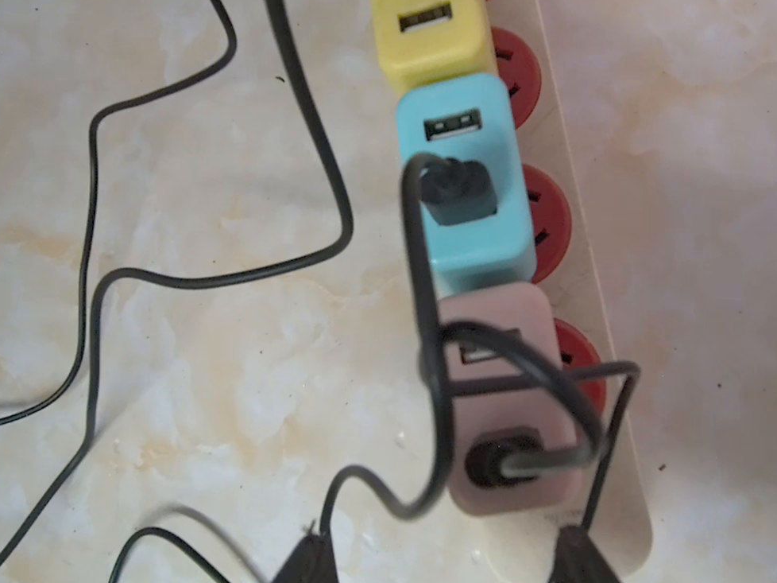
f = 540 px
To keep a napkin apart from the pink adapter at [506, 404], which side of the photo, left or right, should it be placed on? Answer in JSON.
=> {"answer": "left"}
If a point cloud filter discards everything beyond a cutoff distance, which of the pink adapter at [506, 404] or the cream power strip at [626, 526] could survive while the other is cut? Answer in JSON.
=> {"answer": "the pink adapter"}
If the lens is focused on the cream power strip at [626, 526], should I tell the photographer to turn the focus nearer or farther to sharpen the pink adapter at [506, 404]? Answer in JSON.
=> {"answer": "nearer"}
If the pink adapter at [506, 404] were pushed sideways until it fit snugly against the cream power strip at [626, 526], which way would it travel in the photo, left or right? Answer in JSON.
=> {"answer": "right"}
